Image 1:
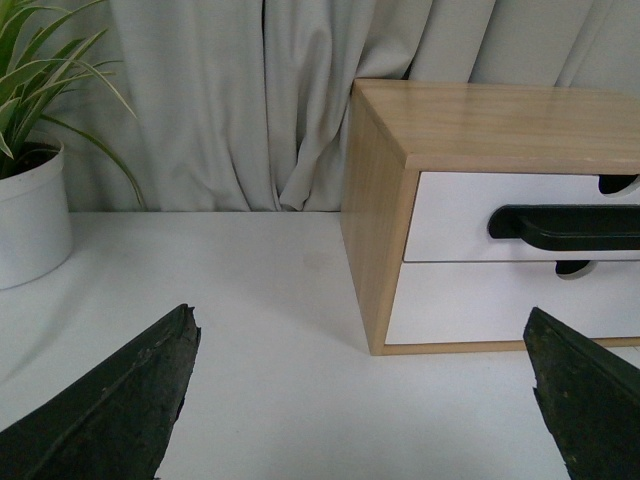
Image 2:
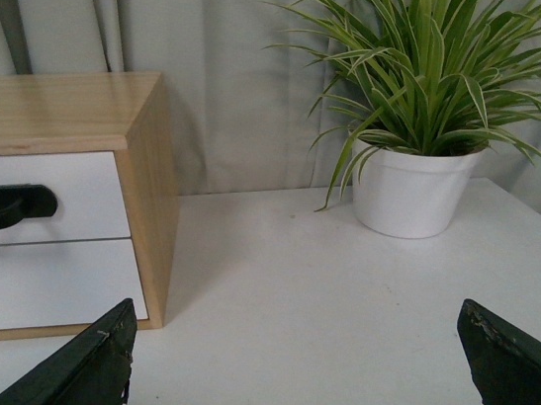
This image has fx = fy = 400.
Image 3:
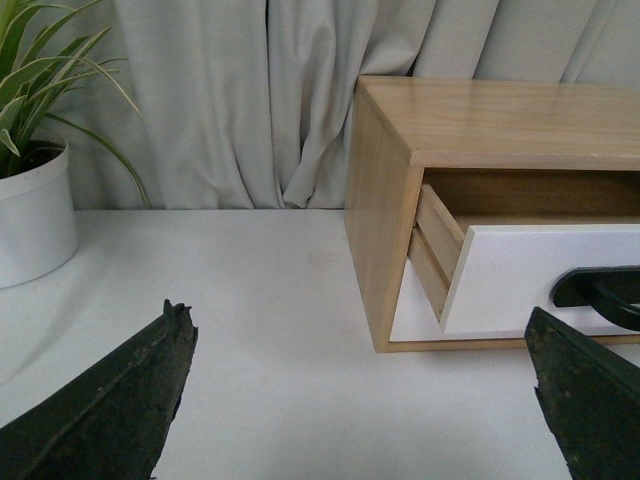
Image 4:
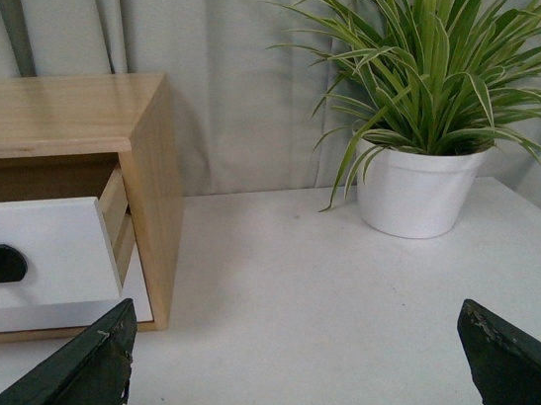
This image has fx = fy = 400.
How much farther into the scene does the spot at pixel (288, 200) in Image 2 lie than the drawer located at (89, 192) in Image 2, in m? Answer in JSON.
{"value_m": 0.335}
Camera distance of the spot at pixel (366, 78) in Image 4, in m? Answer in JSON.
{"value_m": 0.502}
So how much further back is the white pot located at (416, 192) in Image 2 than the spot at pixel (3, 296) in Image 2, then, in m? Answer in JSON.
{"value_m": 0.157}
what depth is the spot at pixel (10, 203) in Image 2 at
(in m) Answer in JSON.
{"value_m": 0.294}
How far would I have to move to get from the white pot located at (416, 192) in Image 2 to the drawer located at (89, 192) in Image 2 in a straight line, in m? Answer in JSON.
{"value_m": 0.389}
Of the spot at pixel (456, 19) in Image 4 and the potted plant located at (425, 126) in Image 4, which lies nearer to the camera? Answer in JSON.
{"value": "spot at pixel (456, 19) in Image 4"}
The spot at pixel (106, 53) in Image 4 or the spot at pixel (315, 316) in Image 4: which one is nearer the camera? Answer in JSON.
{"value": "spot at pixel (315, 316) in Image 4"}
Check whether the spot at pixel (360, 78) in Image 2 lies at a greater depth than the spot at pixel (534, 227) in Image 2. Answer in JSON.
{"value": false}
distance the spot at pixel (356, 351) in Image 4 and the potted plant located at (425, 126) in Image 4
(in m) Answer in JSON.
{"value_m": 0.295}
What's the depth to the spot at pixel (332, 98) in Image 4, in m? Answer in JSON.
{"value_m": 0.584}
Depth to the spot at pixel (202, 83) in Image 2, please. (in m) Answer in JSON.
{"value_m": 0.563}
